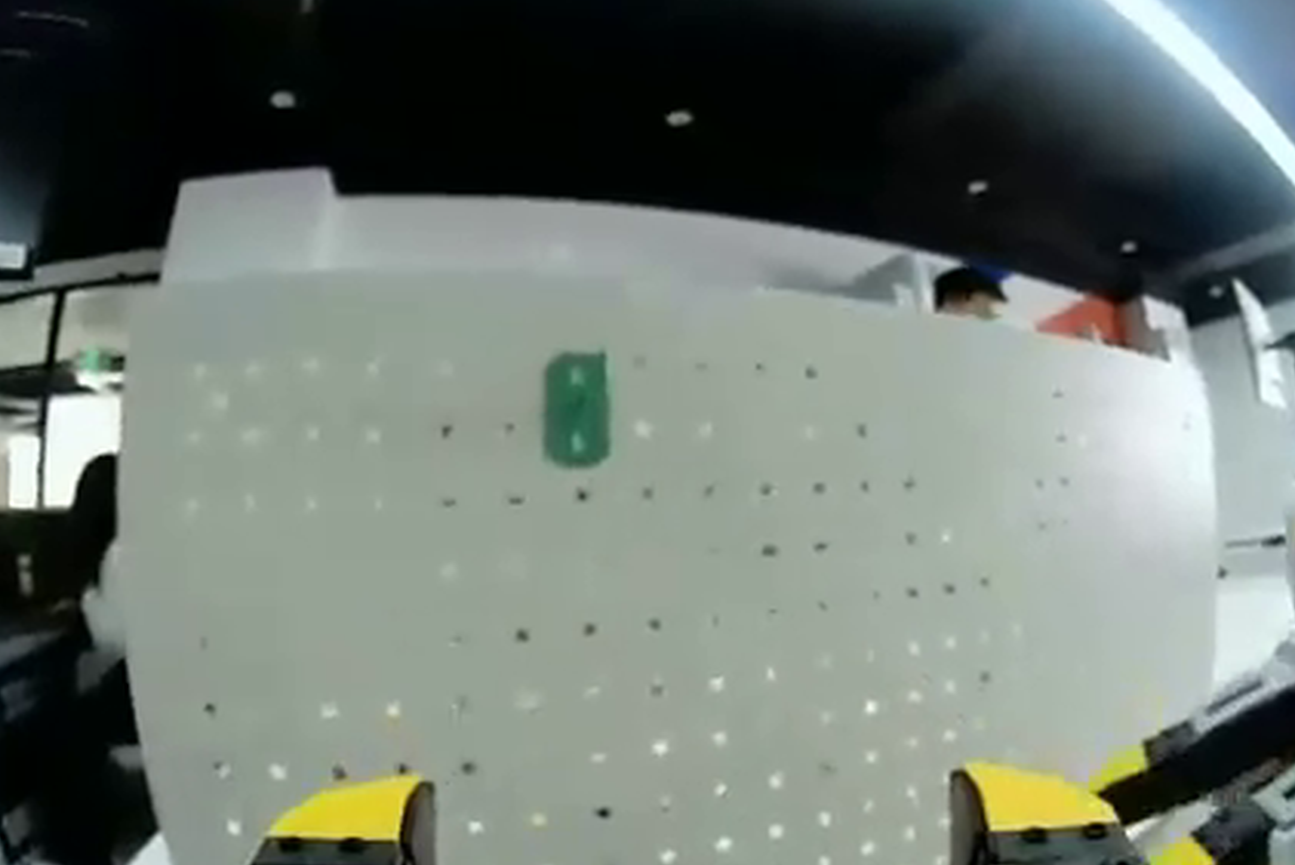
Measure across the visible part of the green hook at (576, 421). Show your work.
Real span ≈ 4.5 cm
Edge pixels: (576, 352), (576, 466)
Span in the image = 466 - 352 = 114 px
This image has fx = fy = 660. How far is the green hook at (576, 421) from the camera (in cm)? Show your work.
Distance from the camera = focal length · real span / span in the image = 660 · 4.5 / 114 = 26.1 cm
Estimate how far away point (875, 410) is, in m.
0.296
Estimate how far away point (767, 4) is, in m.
1.814
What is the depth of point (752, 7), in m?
1.828
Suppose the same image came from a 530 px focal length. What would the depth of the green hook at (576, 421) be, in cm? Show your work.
Distance from the camera = focal length · real span / span in the image = 530 · 4.5 / 114 = 20.9 cm
